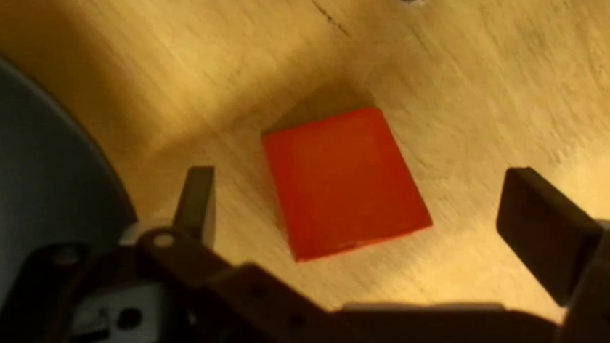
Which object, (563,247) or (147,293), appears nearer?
(147,293)

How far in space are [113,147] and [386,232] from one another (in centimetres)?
8.8

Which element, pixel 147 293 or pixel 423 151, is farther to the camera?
pixel 423 151

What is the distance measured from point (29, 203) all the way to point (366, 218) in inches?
3.89

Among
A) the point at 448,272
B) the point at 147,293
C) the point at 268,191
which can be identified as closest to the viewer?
the point at 147,293

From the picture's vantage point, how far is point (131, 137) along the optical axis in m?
0.165

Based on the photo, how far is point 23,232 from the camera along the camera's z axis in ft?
0.521

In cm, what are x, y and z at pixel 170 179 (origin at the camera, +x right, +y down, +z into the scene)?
(-4.5, 0.3, 17.4)

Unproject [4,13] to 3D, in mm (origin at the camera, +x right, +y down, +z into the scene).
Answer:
(-84, -44, 142)

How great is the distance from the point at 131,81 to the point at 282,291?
0.095 metres

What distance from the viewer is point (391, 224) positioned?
0.149 meters

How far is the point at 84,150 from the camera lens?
0.142 metres

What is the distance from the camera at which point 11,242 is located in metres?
0.160

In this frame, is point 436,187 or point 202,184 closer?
point 202,184

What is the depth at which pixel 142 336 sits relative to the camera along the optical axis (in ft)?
0.377

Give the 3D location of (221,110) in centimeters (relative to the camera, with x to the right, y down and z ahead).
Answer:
(-2.7, -1.9, 16.7)

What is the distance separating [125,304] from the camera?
0.362 ft

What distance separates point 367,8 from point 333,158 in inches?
1.85

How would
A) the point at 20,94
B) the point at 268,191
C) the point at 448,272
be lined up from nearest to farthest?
the point at 20,94 → the point at 268,191 → the point at 448,272

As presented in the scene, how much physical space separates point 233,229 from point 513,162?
103 millimetres

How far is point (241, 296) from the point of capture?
8.9cm

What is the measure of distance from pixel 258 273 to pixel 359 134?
82mm

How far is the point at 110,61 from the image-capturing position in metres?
0.153
